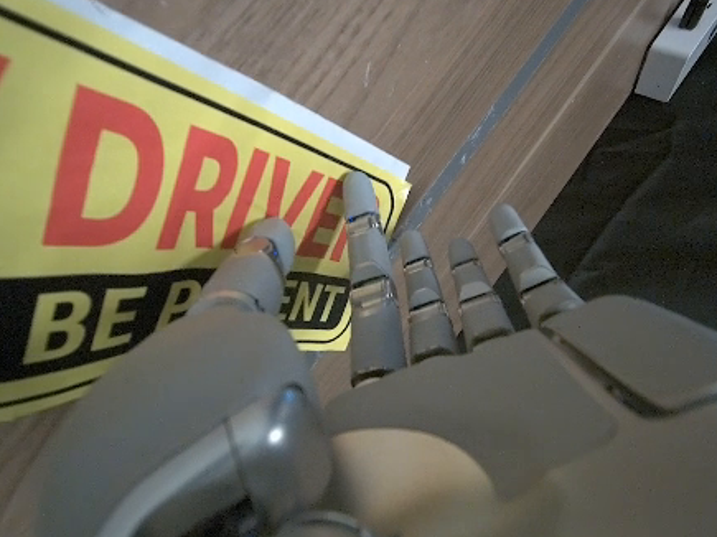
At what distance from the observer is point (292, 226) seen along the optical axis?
13.3cm

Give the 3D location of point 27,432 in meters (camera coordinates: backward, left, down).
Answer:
(-0.103, 0.088, 0.040)

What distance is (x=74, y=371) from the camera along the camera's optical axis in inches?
4.09

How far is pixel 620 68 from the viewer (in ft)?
1.004

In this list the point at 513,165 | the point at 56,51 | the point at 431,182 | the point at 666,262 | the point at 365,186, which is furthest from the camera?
the point at 666,262

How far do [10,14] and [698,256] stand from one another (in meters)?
0.529

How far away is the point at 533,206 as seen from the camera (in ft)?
1.007

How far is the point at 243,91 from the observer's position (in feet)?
0.330

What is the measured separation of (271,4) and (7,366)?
0.342ft

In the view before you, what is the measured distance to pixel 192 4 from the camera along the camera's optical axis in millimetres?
85

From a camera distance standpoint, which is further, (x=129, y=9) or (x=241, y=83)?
(x=241, y=83)

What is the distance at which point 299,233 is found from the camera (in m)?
0.136

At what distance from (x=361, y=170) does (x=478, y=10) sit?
0.081 meters

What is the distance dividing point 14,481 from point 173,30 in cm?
11.9

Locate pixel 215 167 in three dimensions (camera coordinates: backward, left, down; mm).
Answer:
(-104, 40, -26)

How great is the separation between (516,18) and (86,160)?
18.4cm

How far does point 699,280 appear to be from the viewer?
373 mm

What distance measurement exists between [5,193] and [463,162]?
180 mm

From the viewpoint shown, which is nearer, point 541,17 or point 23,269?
point 23,269

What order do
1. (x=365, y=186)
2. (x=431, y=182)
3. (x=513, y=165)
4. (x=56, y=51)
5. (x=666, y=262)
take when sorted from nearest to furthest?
(x=56, y=51) < (x=365, y=186) < (x=431, y=182) < (x=513, y=165) < (x=666, y=262)

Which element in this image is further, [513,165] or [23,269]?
[513,165]

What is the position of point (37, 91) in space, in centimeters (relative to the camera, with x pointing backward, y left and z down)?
(-7.4, 6.1, -3.1)

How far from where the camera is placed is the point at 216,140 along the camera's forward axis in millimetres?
102
